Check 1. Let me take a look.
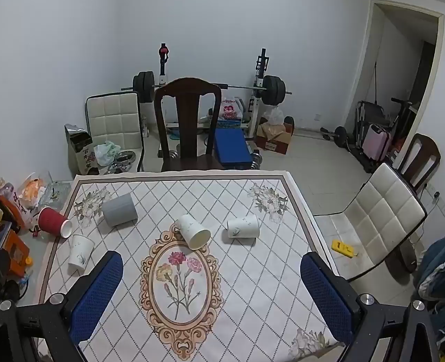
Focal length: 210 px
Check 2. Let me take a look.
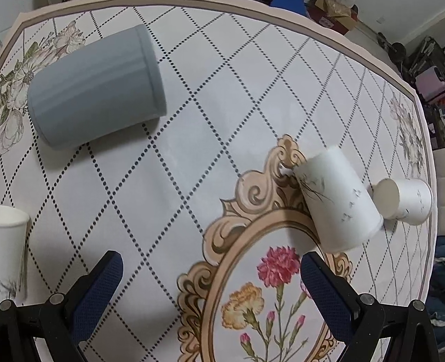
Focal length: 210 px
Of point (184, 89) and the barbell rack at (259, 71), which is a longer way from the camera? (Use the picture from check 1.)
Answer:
The barbell rack at (259, 71)
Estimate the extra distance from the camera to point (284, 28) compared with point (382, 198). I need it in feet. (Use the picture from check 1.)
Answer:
Roughly 3.2 feet
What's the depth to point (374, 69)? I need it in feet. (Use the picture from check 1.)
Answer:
Roughly 7.2 feet
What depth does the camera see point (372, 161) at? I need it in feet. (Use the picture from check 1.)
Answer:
Roughly 7.6 feet
